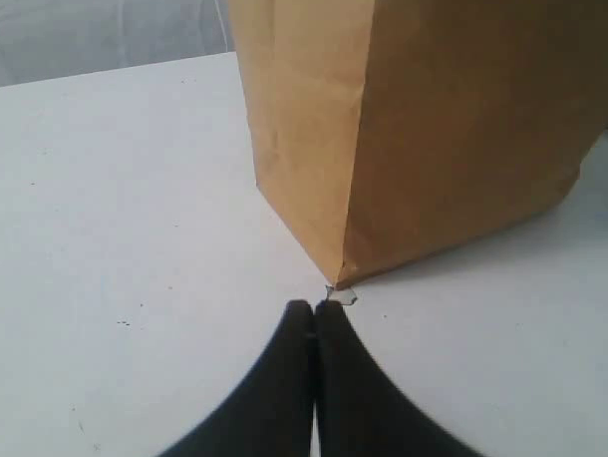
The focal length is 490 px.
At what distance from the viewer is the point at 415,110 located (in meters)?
0.237

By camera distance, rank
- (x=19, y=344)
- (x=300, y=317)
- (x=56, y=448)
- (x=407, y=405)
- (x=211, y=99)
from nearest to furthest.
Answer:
(x=407, y=405) → (x=300, y=317) → (x=56, y=448) → (x=19, y=344) → (x=211, y=99)

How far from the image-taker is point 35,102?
0.606 meters

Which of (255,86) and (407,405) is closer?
(407,405)

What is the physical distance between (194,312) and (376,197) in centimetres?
14.0

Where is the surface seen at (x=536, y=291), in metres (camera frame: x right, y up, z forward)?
(0.149, -0.040, 0.318)

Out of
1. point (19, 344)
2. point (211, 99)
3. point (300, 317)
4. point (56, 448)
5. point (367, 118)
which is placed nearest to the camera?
point (300, 317)

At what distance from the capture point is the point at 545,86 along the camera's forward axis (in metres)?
0.258

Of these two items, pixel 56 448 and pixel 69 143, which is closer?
pixel 56 448

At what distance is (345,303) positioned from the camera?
31.8cm

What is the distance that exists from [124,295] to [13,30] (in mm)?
516

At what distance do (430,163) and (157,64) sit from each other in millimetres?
540

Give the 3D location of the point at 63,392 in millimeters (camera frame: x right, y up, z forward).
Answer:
(-133, -90, 278)

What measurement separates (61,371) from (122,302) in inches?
2.18

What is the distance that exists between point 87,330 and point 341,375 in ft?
0.893

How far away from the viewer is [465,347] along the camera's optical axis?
11.29 inches

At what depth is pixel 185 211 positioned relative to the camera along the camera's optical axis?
16.07 inches

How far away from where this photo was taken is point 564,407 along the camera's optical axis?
0.836 ft

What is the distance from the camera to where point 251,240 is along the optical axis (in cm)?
37.3

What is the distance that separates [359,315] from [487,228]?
0.376 ft

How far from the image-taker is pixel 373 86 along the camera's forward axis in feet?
0.712

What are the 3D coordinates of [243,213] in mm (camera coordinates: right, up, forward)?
(-49, 13, 401)

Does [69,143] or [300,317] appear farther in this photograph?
[69,143]
